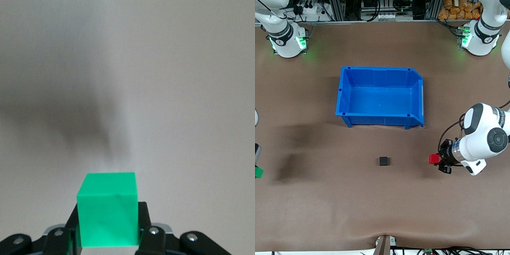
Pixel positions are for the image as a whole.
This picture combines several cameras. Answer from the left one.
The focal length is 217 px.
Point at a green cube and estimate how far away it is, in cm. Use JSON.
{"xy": [108, 209], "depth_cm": 12.1}
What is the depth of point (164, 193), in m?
0.272
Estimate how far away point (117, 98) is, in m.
0.254
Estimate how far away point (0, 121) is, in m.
0.235
